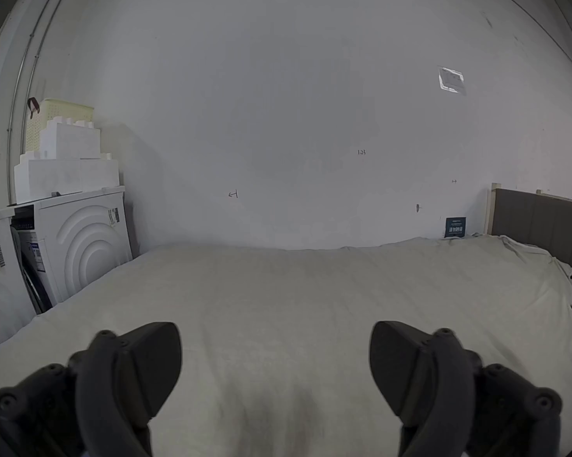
What's the camera depth reading for the spot at (206, 200)? Spell it out. Answer: one hundred six centimetres
distance the spot at (167, 260) and the spot at (299, 414)
Spell it out. Answer: eighty centimetres
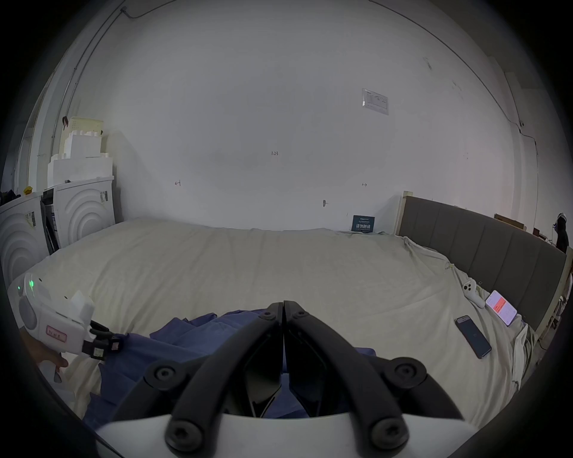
What's the camera depth reading for the spot at (265, 316)? Spell it out. Answer: nine centimetres
distance the spot at (265, 316) and the spot at (346, 162)
Spell it out. Answer: one hundred ten centimetres
